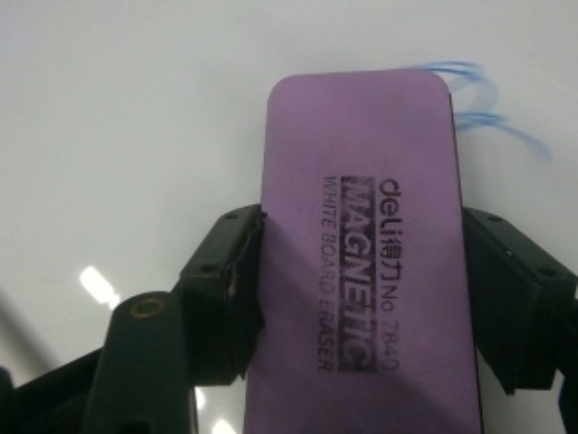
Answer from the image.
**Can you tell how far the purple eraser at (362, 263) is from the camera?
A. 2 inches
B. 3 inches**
B

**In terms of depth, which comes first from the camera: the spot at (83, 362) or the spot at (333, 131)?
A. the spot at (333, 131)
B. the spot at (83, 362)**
B

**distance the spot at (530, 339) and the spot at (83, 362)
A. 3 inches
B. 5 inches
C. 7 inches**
A

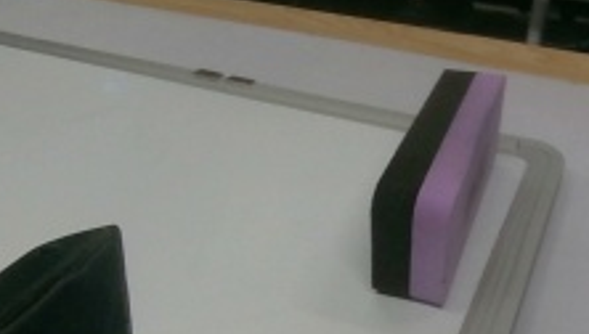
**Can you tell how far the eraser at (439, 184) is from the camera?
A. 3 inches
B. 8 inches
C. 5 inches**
B

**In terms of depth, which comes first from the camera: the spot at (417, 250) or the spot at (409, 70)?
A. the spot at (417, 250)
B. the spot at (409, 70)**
A

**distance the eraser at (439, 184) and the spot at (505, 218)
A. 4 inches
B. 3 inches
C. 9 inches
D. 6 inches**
B

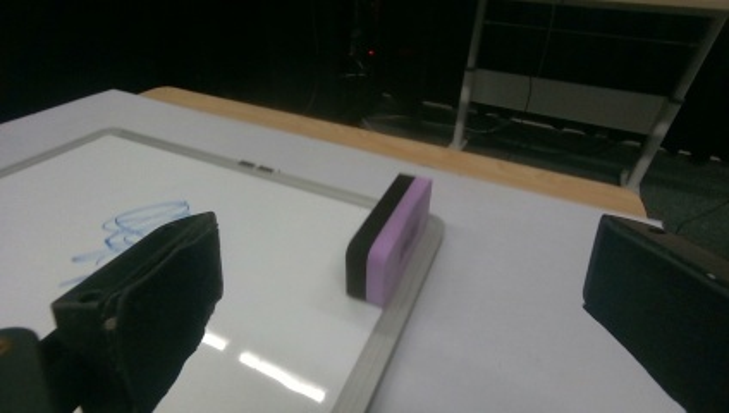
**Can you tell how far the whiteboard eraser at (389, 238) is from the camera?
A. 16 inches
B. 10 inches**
B

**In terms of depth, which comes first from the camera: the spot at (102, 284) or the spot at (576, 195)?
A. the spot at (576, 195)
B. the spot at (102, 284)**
B

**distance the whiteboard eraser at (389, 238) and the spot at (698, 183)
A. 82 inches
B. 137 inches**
A

